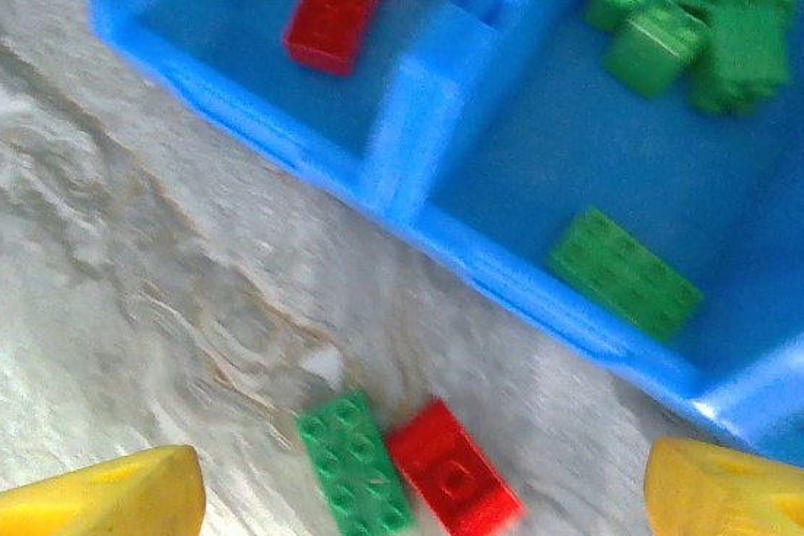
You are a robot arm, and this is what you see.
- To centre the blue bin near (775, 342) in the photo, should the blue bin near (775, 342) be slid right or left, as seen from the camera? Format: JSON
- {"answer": "left"}
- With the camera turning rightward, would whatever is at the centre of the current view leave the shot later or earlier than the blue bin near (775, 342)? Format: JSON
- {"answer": "earlier"}
